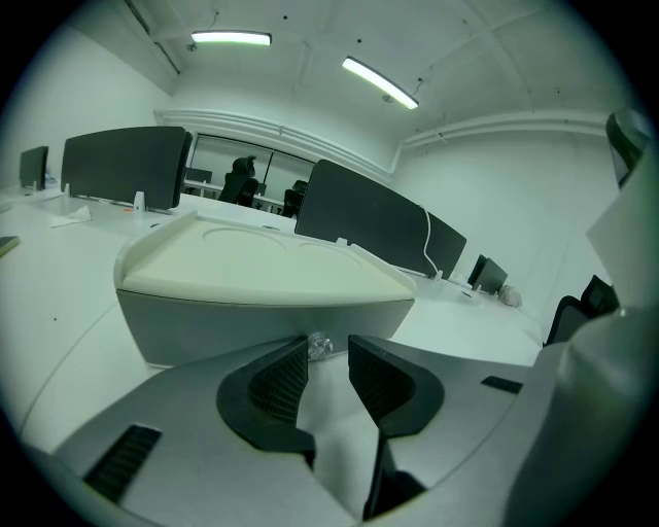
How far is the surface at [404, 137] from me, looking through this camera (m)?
2.698 metres

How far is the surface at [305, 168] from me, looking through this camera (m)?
2.945 metres

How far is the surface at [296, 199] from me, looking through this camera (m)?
2.344 metres

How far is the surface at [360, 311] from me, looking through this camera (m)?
0.117 metres

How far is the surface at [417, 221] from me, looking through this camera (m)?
0.501 metres

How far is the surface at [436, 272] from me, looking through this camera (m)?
0.640 metres

